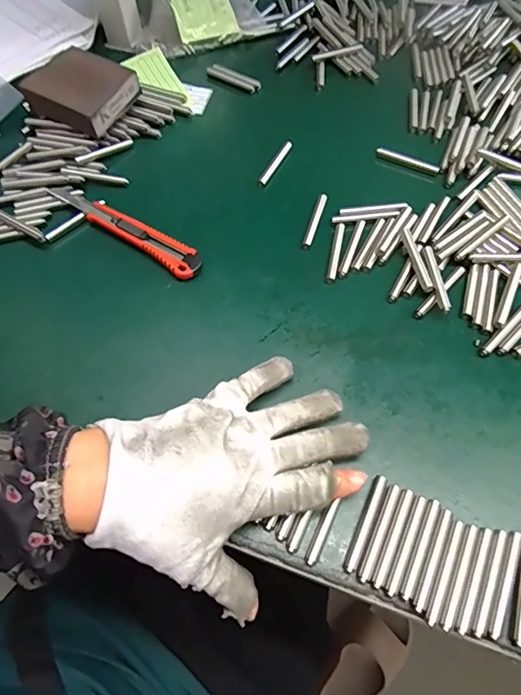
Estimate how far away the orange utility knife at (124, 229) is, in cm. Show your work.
Edge pixels: (53, 188), (193, 278)
True size parallel to the image plane: about 13.7 cm
Apparent size = sqrt((193 - 53)^2 + (278 - 188)^2) = 166 px
Focal length: about 460 px
Depth = focal length * true size / apparent size = 460 * 13.7 / 166 = 38.0 cm
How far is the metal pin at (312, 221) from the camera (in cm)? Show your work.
Edge pixels: (324, 193), (304, 249)
True size parallel to the image plane: about 4.9 cm
Apparent size = sqrt((324 - 304)^2 + (249 - 193)^2) = 59 px
Depth = focal length * true size / apparent size = 460 * 4.9 / 59 = 38.2 cm
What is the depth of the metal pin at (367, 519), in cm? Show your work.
Edge pixels: (383, 476), (347, 573)
True size parallel to the image plane: about 6.1 cm
Apparent size = sqrt((383 - 347)^2 + (573 - 476)^2) = 103 px
Depth = focal length * true size / apparent size = 460 * 6.1 / 103 = 27.2 cm
